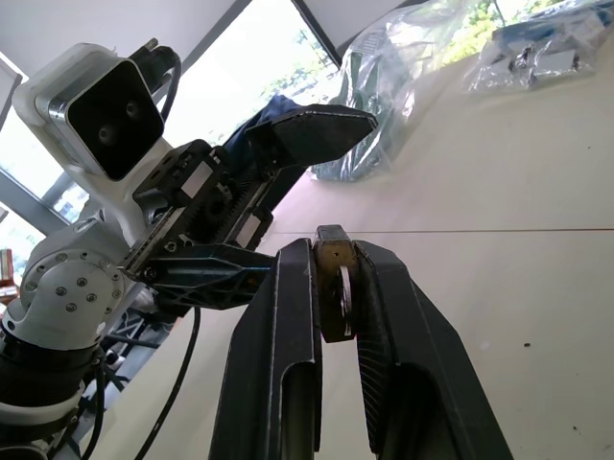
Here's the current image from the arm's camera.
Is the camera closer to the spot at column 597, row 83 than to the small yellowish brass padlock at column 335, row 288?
no
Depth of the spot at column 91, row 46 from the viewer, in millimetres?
Close to 153 millimetres.
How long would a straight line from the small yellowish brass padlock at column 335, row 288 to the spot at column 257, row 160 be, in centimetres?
roughly 11.1 centimetres
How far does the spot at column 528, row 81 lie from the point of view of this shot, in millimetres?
It's roughly 385 millimetres from the lens.
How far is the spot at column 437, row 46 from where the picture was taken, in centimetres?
Maybe 49.5 centimetres.
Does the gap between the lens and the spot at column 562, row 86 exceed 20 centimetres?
yes
